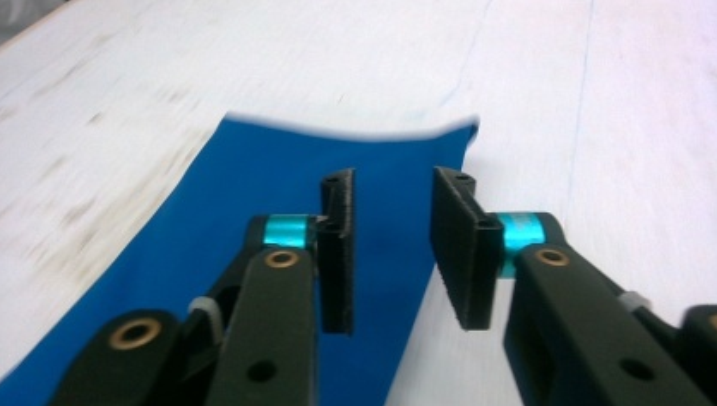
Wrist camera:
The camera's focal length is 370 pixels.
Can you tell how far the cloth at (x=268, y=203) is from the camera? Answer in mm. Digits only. 211
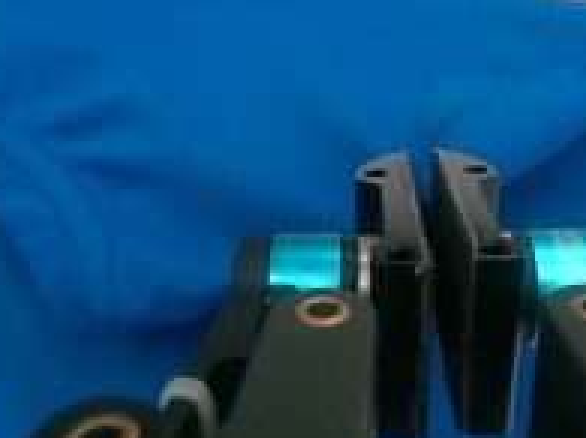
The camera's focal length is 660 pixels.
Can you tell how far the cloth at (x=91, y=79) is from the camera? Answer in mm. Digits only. 202
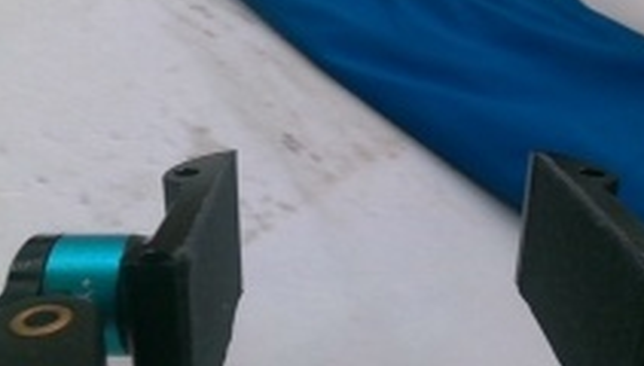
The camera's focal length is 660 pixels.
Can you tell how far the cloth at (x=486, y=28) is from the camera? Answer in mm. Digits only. 332
